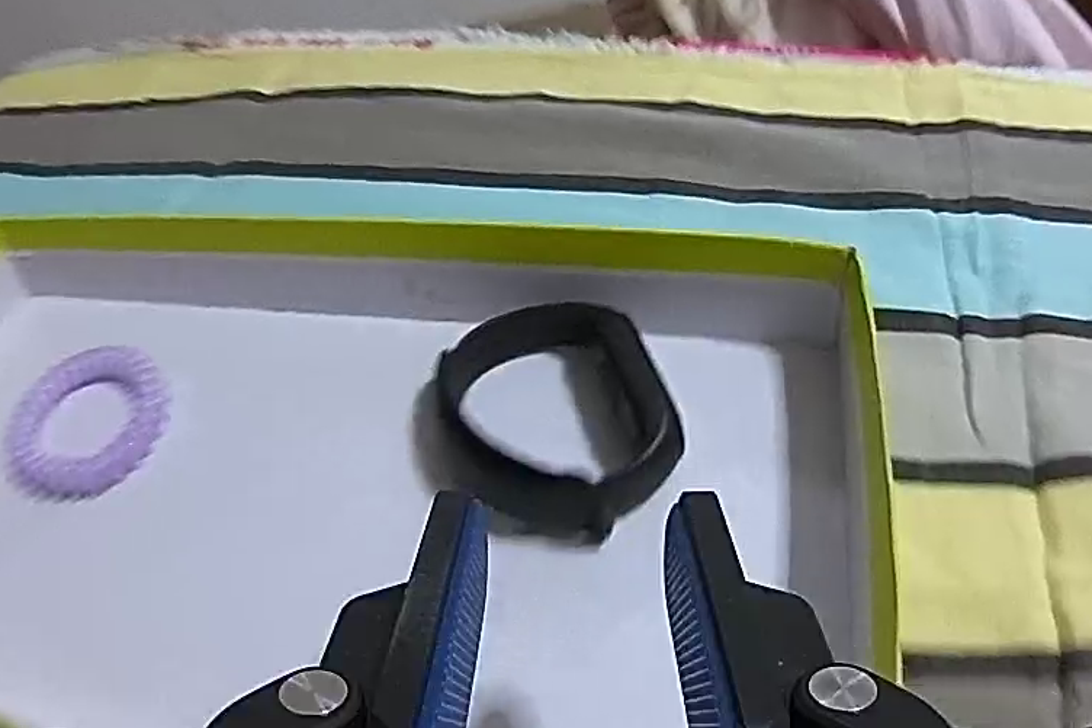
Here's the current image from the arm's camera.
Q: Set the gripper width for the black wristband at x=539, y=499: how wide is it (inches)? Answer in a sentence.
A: To fit around the black wristband at x=539, y=499, the fingers should spread 2.1 inches.
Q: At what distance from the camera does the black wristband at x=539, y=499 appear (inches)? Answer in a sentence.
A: The camera sees the black wristband at x=539, y=499 at a depth of 7.5 inches.
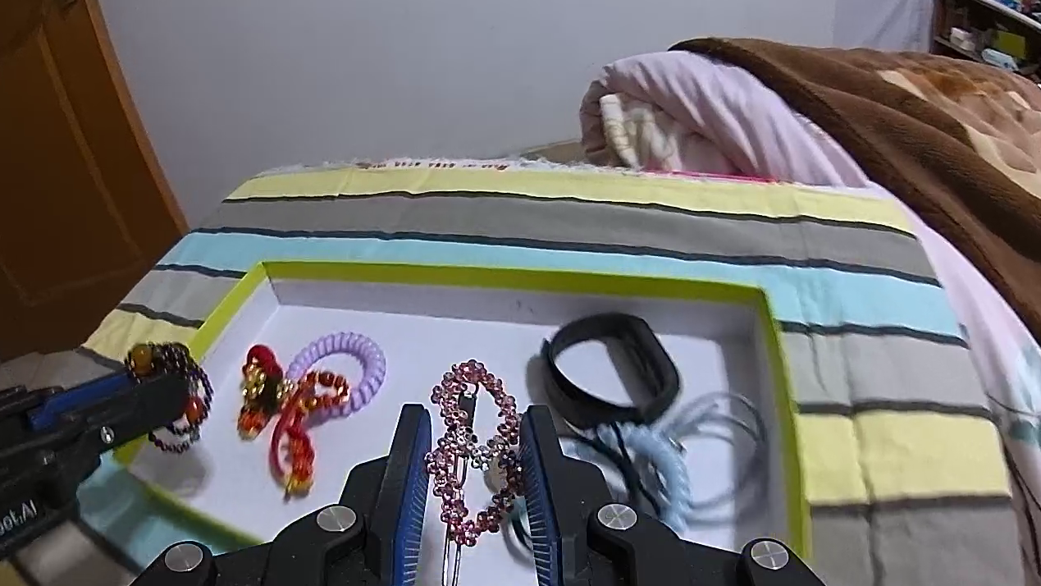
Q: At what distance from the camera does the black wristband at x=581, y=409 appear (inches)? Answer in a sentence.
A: The camera sees the black wristband at x=581, y=409 at a depth of 7.6 inches.
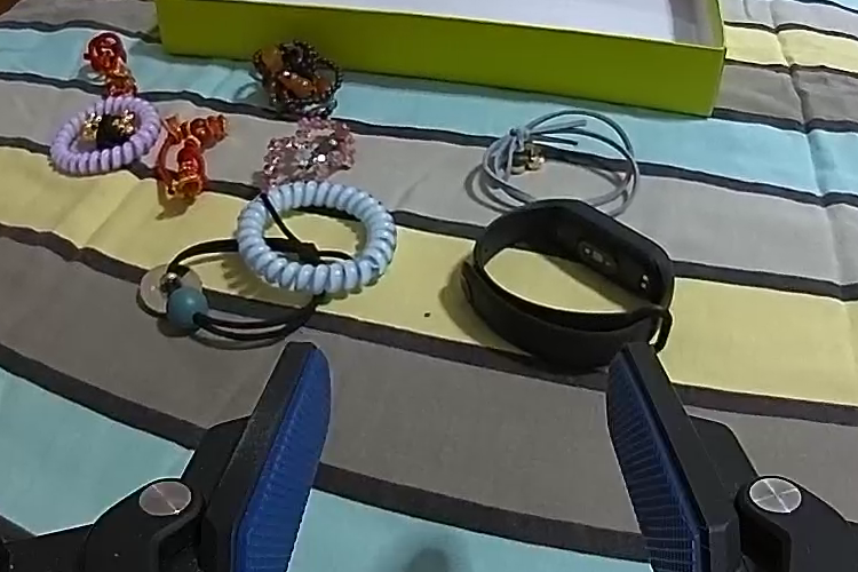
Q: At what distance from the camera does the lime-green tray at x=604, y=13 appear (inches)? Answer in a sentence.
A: The camera sees the lime-green tray at x=604, y=13 at a depth of 14.9 inches.
